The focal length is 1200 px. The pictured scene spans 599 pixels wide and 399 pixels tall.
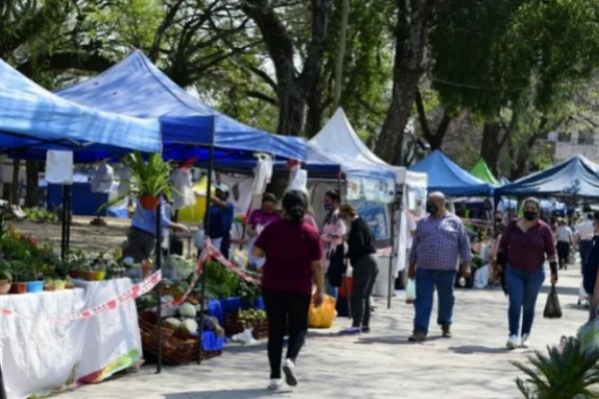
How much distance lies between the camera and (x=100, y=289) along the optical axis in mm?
10516

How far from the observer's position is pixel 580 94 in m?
49.8

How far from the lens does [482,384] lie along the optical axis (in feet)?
37.8

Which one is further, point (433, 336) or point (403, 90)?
point (403, 90)

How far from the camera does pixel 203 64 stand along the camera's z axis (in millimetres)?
35688

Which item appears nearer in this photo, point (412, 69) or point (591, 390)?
point (591, 390)

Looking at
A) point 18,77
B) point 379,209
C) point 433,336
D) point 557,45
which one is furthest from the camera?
point 557,45

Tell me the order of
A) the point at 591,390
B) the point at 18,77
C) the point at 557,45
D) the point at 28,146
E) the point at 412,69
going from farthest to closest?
the point at 557,45
the point at 412,69
the point at 28,146
the point at 18,77
the point at 591,390

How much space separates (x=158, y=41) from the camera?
30.9 m

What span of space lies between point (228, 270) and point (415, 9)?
13743mm

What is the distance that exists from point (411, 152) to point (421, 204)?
74.8 ft

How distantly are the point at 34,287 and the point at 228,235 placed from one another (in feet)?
31.6

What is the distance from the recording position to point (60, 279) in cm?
1020

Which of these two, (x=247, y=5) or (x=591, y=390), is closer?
(x=591, y=390)

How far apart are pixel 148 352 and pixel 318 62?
478 inches

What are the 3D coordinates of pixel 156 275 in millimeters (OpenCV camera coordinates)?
(-1352, 721, 11336)

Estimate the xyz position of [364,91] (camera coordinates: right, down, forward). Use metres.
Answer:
(2.00, -3.32, 36.78)

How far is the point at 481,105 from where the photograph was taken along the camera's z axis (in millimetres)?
32281

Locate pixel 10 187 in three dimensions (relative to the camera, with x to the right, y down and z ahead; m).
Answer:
(-12.48, -0.54, 51.84)

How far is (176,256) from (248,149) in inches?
60.6

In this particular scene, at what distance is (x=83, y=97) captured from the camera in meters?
13.2

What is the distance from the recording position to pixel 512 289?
46.1 ft

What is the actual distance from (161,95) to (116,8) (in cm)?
2334
